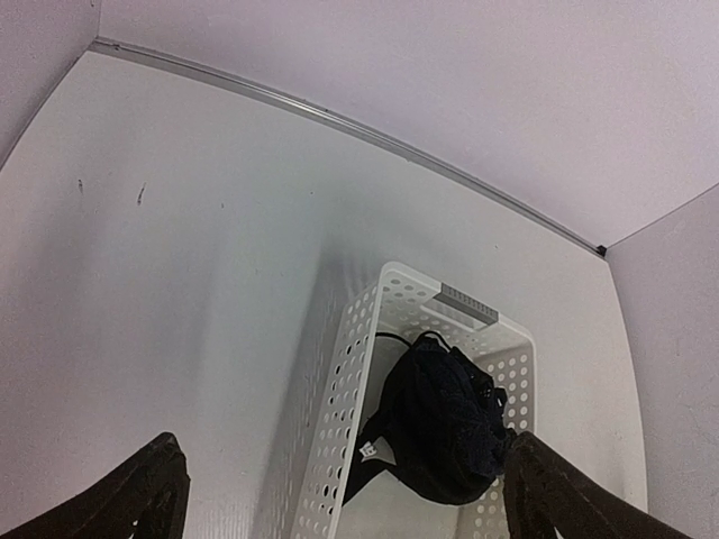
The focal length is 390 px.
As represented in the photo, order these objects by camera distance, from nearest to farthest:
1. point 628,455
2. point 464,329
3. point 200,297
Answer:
point 200,297
point 464,329
point 628,455

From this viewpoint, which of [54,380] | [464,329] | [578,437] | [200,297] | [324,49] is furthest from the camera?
[578,437]

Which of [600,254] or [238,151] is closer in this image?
[238,151]

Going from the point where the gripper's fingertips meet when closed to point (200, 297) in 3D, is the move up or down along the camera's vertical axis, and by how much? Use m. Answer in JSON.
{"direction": "up", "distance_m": 0.024}

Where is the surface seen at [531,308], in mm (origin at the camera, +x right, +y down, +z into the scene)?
(279, 69, 544)

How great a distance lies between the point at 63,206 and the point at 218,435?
9.57 inches

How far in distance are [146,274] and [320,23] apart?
0.353 meters

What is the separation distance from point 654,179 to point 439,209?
0.528 metres

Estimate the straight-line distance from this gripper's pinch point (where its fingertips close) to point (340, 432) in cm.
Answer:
18.9

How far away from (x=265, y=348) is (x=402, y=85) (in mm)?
391

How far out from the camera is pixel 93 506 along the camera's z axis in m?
0.053

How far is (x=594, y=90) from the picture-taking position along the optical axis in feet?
1.517

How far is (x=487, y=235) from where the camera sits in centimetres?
56.1

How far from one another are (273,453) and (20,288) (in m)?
0.252

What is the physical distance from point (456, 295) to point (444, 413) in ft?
0.393

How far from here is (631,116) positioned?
49.2 centimetres

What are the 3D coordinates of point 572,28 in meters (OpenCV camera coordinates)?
(0.294, -0.312, 0.383)

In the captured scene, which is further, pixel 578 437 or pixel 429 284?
pixel 578 437

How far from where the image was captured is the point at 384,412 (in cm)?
32.8

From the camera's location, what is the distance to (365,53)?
44.7cm

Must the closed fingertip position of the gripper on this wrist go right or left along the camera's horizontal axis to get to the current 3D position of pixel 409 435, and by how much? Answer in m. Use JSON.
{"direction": "right", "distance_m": 0.047}

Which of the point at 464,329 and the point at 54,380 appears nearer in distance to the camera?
the point at 54,380

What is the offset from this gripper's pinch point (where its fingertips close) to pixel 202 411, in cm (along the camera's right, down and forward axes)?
(-11.5, 6.4, 18.0)

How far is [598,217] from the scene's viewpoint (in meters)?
0.738

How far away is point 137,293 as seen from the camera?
28.6 cm

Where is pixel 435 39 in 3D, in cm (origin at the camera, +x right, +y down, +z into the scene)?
(10.9, -28.6, 42.6)

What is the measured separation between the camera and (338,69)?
46.9 centimetres
